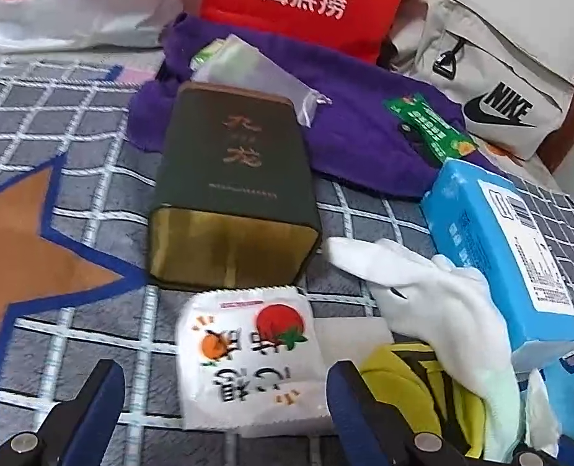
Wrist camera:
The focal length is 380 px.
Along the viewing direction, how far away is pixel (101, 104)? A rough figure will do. 28 cm
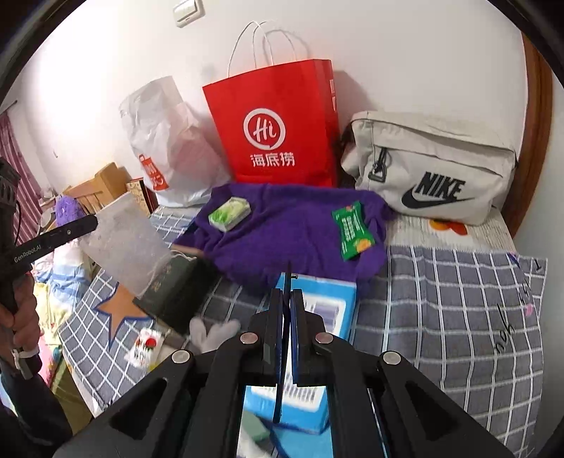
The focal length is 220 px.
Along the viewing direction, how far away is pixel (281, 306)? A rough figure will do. 10 cm
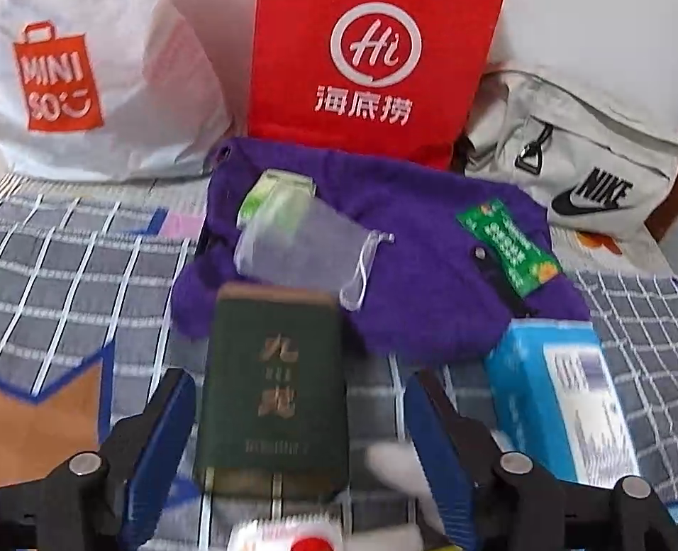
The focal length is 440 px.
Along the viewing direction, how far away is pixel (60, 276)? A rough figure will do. 31 cm
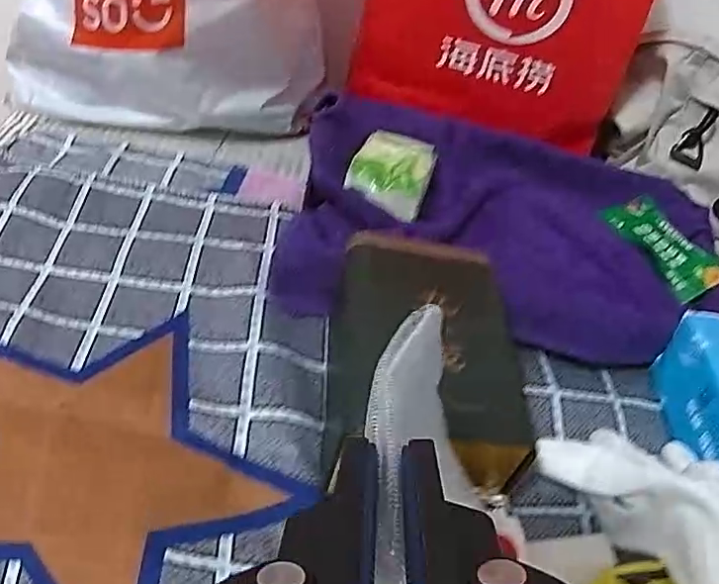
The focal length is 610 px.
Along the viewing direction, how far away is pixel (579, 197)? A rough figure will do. 51 cm
